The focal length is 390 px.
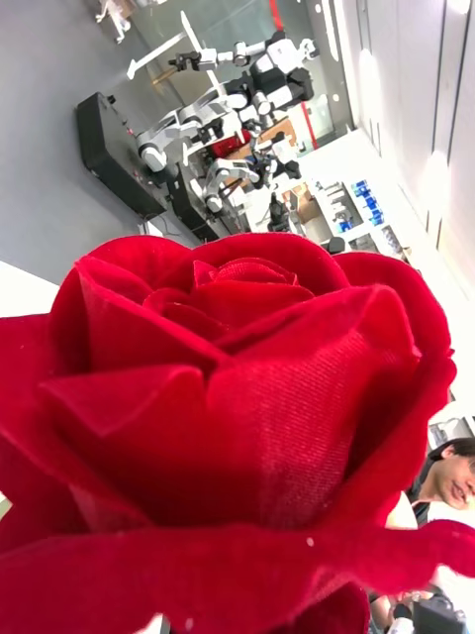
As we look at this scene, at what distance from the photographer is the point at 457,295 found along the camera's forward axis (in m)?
4.89

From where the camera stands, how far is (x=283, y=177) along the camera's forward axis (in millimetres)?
3674

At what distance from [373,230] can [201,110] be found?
368.5 cm

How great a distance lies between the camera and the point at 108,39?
3.74 m

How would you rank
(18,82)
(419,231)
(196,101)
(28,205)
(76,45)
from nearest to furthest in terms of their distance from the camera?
(28,205)
(18,82)
(196,101)
(76,45)
(419,231)

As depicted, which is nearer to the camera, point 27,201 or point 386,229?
point 27,201

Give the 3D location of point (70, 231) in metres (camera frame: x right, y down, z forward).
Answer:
(-0.839, -0.438, 1.970)

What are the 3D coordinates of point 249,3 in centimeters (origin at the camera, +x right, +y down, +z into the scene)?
(17.5, -380.5, 464.9)

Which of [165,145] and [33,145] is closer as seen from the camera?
[33,145]

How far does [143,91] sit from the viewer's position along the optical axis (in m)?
4.14

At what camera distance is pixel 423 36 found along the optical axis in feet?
11.88

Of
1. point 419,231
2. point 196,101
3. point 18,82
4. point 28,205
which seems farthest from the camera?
point 419,231

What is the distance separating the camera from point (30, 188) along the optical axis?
181.1cm

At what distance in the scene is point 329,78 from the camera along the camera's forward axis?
215.50 inches

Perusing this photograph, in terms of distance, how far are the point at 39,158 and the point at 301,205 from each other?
449.0cm

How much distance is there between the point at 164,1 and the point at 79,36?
77.44 inches

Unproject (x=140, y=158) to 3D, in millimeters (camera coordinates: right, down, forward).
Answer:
(-673, -1125, 2729)

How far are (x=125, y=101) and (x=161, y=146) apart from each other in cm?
122.0

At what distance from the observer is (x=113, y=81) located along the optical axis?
3.40m

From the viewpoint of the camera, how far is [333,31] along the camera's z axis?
5.06m

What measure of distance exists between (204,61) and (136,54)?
242.6 centimetres

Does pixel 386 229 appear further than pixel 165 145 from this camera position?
Yes

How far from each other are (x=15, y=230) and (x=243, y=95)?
163.3 cm
